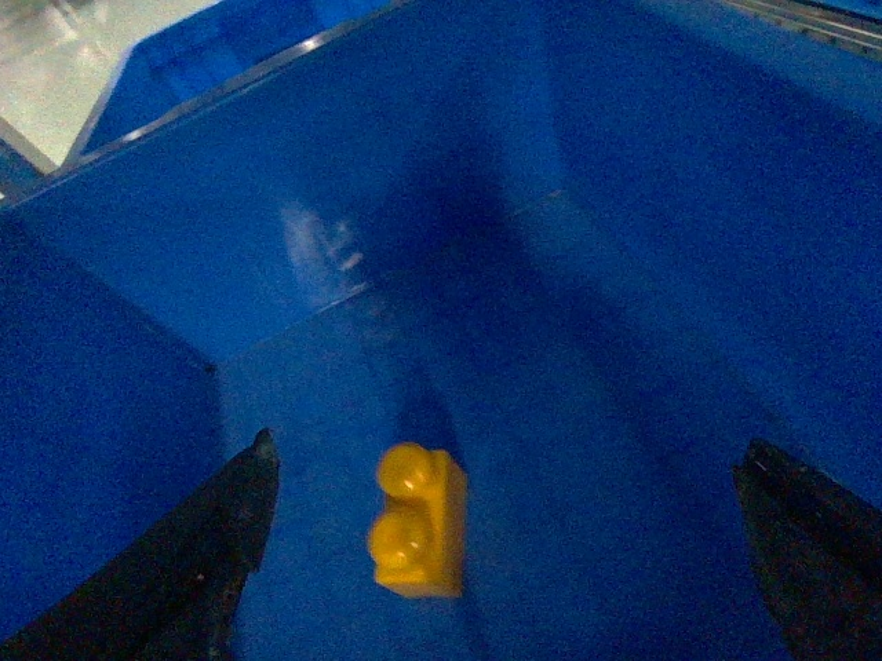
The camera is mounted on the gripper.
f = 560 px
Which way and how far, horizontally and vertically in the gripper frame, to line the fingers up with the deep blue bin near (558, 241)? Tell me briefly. Move 2.7 inches to the right and 2.6 inches down.
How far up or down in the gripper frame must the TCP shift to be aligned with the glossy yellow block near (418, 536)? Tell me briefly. Moving 5.0 inches down aligns it.
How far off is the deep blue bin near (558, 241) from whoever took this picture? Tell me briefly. Its depth is about 15.4 inches.
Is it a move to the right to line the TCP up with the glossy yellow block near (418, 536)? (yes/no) No
